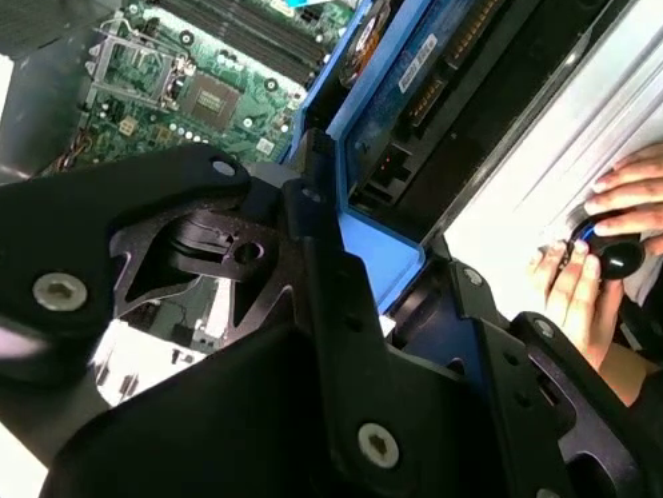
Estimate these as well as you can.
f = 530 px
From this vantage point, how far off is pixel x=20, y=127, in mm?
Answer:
approx. 332mm
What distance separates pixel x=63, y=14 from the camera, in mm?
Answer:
approx. 354mm
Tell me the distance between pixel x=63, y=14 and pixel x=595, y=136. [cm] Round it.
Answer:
approx. 44cm
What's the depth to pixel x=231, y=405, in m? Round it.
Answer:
approx. 0.07m
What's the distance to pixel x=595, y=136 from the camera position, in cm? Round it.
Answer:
approx. 47cm
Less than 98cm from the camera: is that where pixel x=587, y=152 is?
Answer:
yes
